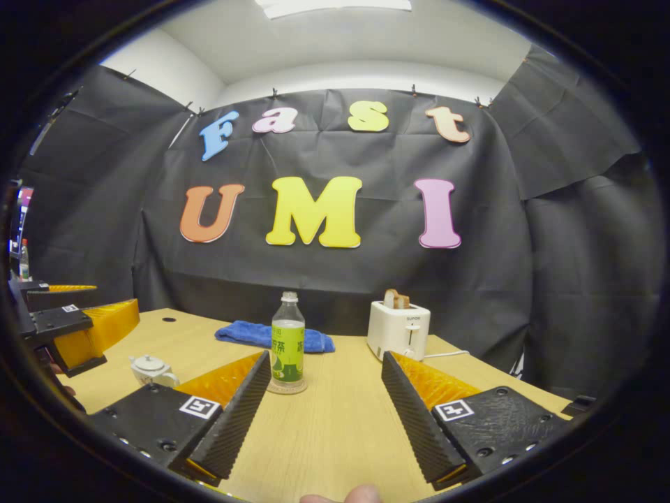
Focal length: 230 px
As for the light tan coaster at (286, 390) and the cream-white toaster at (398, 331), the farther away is the cream-white toaster.
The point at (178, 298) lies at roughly 32.3 inches from the camera.
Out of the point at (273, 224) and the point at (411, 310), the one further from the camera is the point at (273, 224).
